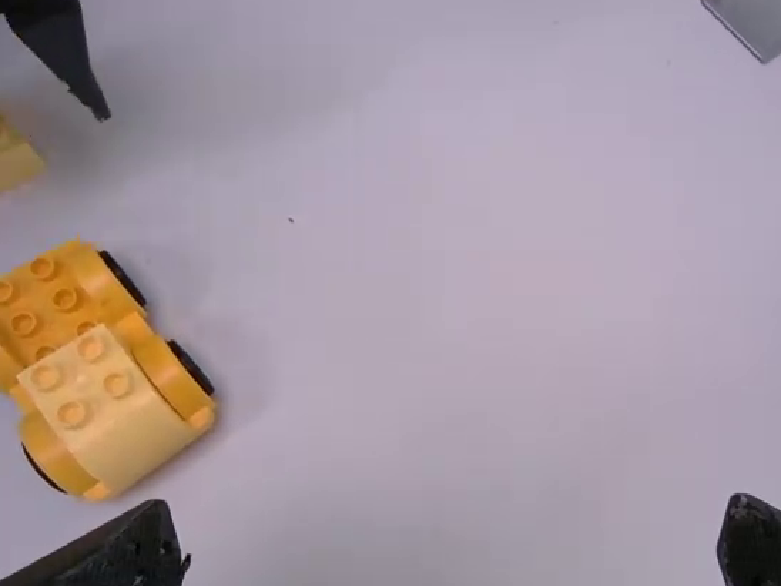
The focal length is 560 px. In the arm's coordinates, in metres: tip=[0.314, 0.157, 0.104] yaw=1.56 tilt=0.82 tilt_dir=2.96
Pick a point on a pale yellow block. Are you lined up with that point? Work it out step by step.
Pale yellow block: at (113, 421)
Going straight down, the gripper lands at: (388, 531)
Error right in the image ~ -0.096 m
Error up in the image ~ 0.035 m
Image right, in the arm's axes = (cos(yaw), sin(yaw)) = (cos(1.56), sin(1.56)) = (0.011, 1.000)
Image up, in the arm's axes = (-sin(yaw), cos(yaw)) = (-1.000, 0.011)
Move = error right * image right + error up * image up = -0.096 * (0.011, 1.000) + 0.035 * (-1.000, 0.011) = (-0.036, -0.096) m
Goal = tip + move = (0.314, 0.157) + (-0.036, -0.096) = (0.278, 0.061) m
Distance to move = sqrt((-0.036)**2 + (-0.096)**2) = 0.103 m
Lined up (within 0.02 m)? 0.103 >= 0.02, so no
